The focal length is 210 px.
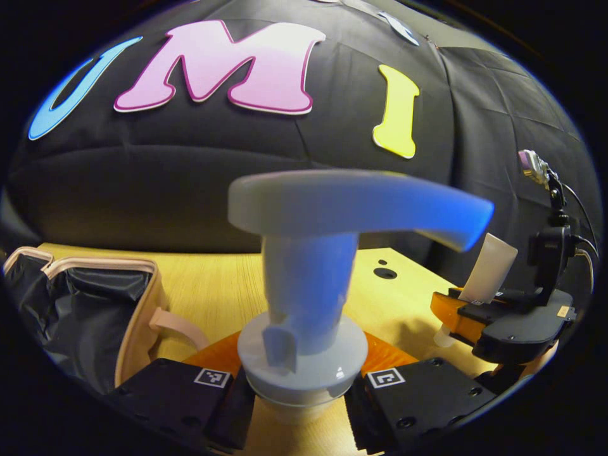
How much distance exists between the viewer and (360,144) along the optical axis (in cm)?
37.8

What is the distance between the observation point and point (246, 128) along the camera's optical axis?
0.962 ft

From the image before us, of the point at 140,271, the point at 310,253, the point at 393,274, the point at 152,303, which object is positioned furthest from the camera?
the point at 393,274

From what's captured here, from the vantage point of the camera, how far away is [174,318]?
0.166 metres

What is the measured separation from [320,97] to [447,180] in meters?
0.482

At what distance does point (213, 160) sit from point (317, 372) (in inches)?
13.52

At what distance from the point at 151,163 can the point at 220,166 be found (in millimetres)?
127

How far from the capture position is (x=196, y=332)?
16.3 centimetres

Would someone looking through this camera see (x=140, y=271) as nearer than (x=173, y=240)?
Yes

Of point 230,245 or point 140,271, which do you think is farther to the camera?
point 230,245

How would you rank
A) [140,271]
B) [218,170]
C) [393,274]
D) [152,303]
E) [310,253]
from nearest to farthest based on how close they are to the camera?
[310,253], [152,303], [140,271], [218,170], [393,274]

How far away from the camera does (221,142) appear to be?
28.8 cm

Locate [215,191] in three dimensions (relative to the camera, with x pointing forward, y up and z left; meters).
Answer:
(0.326, 0.073, 0.154)

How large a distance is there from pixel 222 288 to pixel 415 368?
29.4 cm

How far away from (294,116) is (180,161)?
21.7 centimetres

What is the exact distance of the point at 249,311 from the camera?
249 mm

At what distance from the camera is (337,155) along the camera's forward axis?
0.372 meters

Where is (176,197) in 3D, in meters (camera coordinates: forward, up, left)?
(0.307, 0.062, 0.227)

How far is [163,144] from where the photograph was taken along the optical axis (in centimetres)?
25.0

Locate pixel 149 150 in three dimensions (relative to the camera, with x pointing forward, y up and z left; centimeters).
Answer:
(24.1, 14.9, 25.7)

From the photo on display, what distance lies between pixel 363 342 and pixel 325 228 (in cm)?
8.1

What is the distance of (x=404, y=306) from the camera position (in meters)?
0.296

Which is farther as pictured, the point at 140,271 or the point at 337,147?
the point at 337,147
